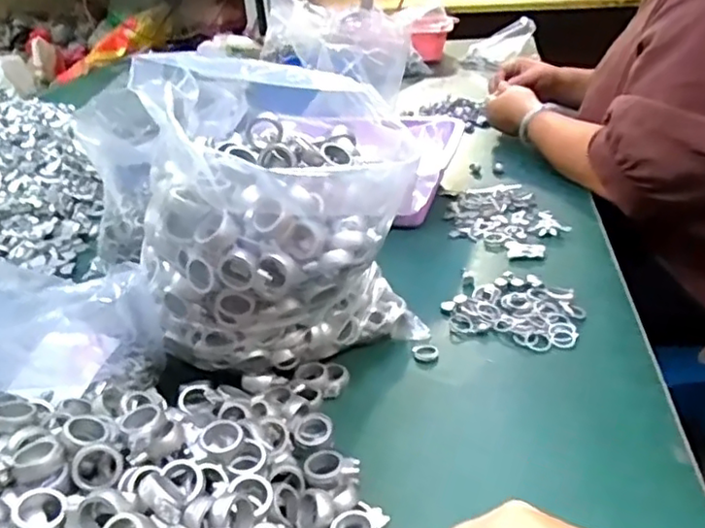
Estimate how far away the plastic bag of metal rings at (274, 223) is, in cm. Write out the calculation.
Edge pixels: (82, 145), (421, 145)
Real size ≈ 24.9 cm
Size in pixels = 421 − 82 = 339 px
Focal length ≈ 640 px
Distance = focal length × real size / size in pixels = 640 × 24.9 / 339 = 47.0 cm
